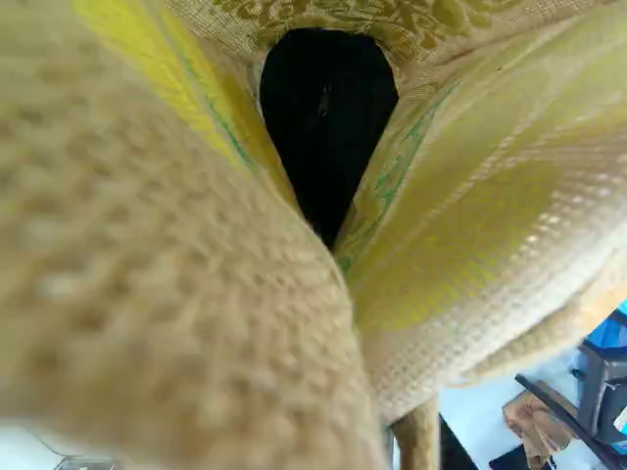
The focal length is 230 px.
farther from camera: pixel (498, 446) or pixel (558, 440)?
Pixel (498, 446).
